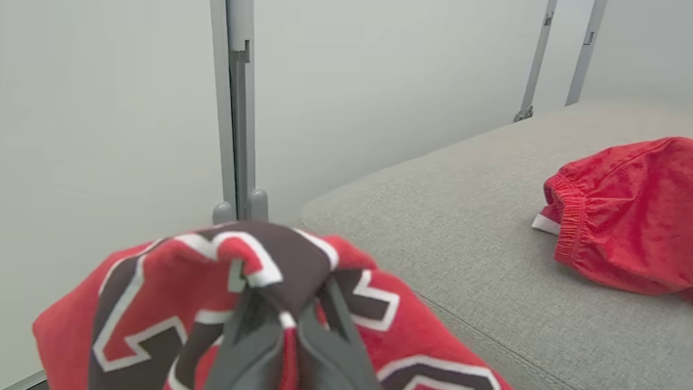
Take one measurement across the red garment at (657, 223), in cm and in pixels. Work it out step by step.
True span ≈ 13.2 cm
Edges: (650, 294), (667, 138)
Apparent span = √((667 - 650)² + (294 - 138)²) = 157 px
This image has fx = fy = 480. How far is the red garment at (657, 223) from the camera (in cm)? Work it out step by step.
Depth = focal length × true span / apparent span = 480 × 13.2 / 157 = 40.4 cm
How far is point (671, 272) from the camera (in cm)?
38.2
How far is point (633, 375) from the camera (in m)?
0.349
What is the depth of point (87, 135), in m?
0.620
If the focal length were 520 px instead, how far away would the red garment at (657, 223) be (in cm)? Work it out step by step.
Depth = focal length × true span / apparent span = 520 × 13.2 / 157 = 43.7 cm
